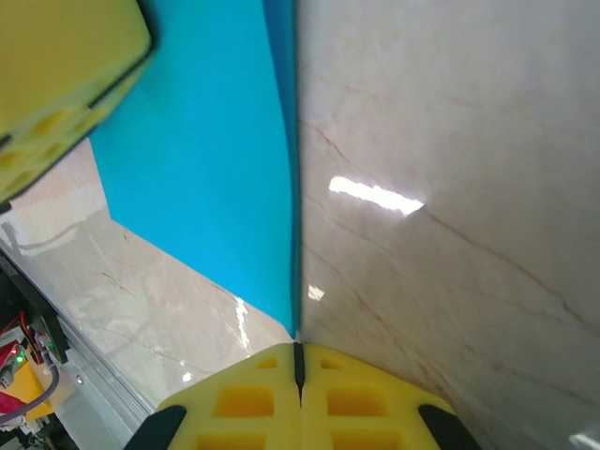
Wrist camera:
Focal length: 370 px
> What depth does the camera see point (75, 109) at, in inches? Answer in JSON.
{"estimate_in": 3.0}
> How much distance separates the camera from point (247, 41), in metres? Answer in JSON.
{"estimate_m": 0.065}
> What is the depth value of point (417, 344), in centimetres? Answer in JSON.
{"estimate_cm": 6.9}
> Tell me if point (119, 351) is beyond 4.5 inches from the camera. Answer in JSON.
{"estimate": true}
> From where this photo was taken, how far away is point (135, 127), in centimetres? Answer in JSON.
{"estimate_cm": 10.4}
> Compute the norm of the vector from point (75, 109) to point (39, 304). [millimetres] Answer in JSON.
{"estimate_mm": 325}
